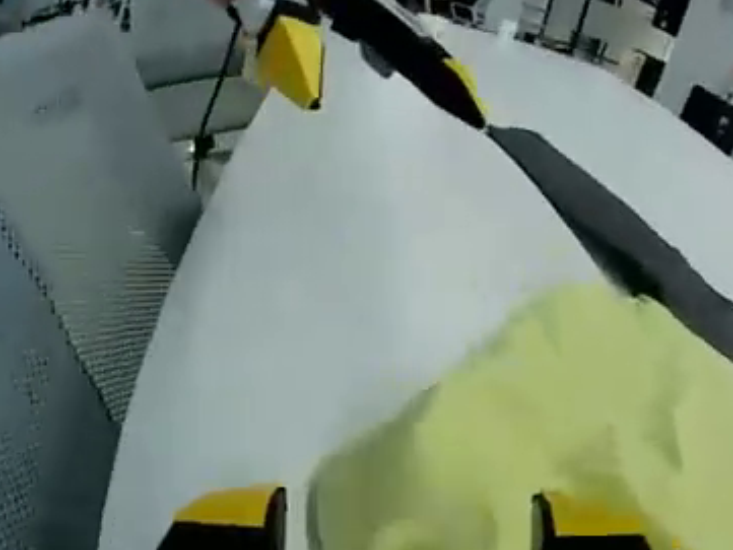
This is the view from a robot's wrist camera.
Question: I want to know how far point <417, 234> is from the camera. Use inches. Round it.
Answer: 11 inches.

Question: I want to know how far point <504, 536> is from the camera. Use inches. Round it.
Answer: 5 inches.

Question: I want to know how far point <149, 63> is from the camera. Use inches. Round it.
Answer: 51 inches.

Question: I want to know how far point <171, 35> is from the camera. Use inches. Round it.
Answer: 50 inches.

Question: I want to know how far point <664, 299> is from the camera. Use inches. Round it.
Answer: 11 inches.

Question: I want to know how far point <352, 366> is from the camera. Use inches. Round it.
Answer: 8 inches.

